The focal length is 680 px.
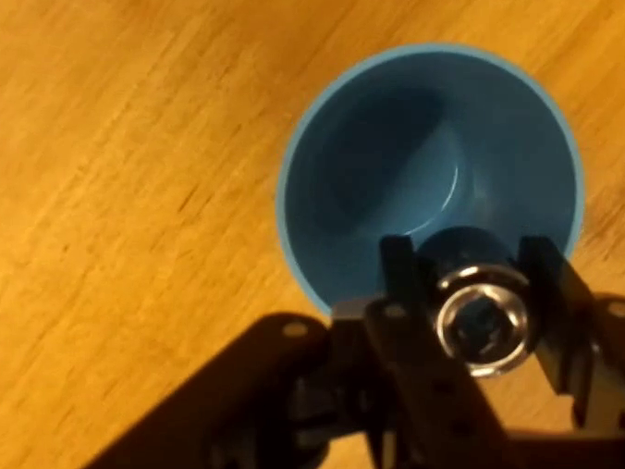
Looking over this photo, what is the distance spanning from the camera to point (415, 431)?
8.8 centimetres

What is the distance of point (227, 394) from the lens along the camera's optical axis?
103 millimetres

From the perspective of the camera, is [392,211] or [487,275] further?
[392,211]

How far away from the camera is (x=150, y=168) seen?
249mm

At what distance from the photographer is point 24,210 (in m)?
0.252

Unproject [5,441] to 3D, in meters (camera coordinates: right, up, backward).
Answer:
(-0.116, -0.078, -0.268)

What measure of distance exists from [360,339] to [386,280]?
0.021 metres

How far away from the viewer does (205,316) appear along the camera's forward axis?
0.258 meters

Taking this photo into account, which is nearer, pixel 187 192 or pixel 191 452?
pixel 191 452

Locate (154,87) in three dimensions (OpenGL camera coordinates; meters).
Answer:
(-0.056, 0.052, -0.244)

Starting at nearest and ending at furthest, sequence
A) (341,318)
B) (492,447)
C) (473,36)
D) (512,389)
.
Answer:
(492,447)
(341,318)
(473,36)
(512,389)

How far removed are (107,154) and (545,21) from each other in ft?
0.539

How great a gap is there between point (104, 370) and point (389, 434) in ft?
0.599

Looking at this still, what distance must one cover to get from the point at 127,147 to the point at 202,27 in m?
0.051

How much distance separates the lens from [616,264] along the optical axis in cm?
25.2

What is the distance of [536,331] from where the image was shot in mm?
149

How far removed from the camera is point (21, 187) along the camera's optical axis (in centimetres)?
25.1
